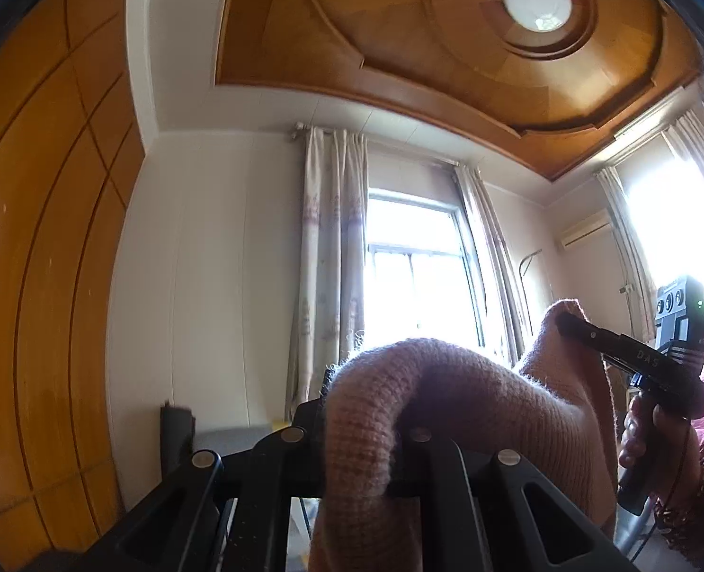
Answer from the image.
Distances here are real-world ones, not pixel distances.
dist the spot at (527, 236) to the spot at (343, 396): 10.4 feet.
the spot at (597, 315) depth from viewpoint: 7.4 feet.
farther from viewpoint the spot at (343, 396) vs the spot at (189, 194): The spot at (189, 194).
the spot at (424, 245) range from camera: 7.0 feet.
which nearer the spot at (334, 320) vs the spot at (527, 236): The spot at (334, 320).
the spot at (150, 173) camera range: 5.1 feet.
true distance the spot at (597, 315) to the spot at (189, 194): 12.3 feet.
